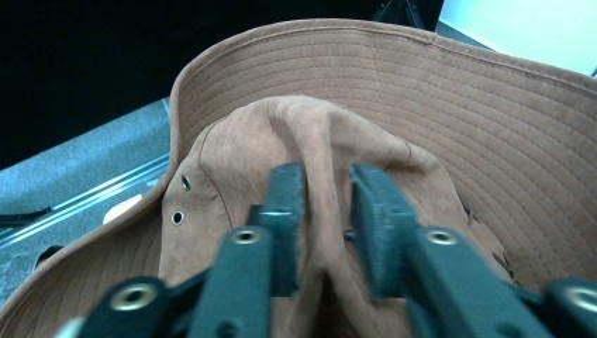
Please identify which of point (137, 158) and point (69, 231) is nearest the camera.

Point (69, 231)

Where along the depth axis is point (26, 220), counting from the camera in m?

1.21 m

camera to point (82, 193) distance pls
(in m)

1.27 m

Distance of point (82, 164) from the lens in m?

1.37 m

What is the Euclidean distance between point (82, 164) and point (54, 210) in m?

0.24 m

Could you estimate how far point (54, 210) is from the camera in m?

1.23 m

